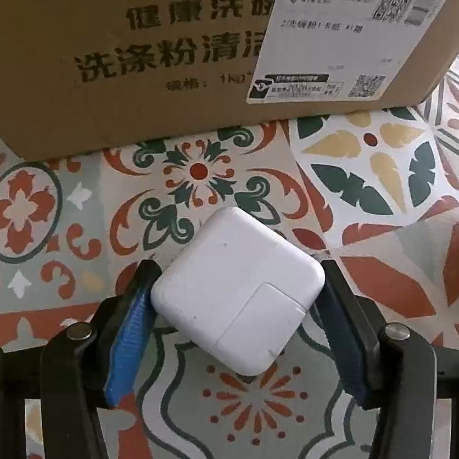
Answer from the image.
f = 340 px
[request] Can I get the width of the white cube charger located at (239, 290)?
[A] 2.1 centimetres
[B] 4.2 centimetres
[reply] [B]
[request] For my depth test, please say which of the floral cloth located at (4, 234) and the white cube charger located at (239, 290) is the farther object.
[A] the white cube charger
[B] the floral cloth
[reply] [B]
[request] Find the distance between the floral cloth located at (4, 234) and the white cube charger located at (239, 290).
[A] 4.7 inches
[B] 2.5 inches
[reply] [A]
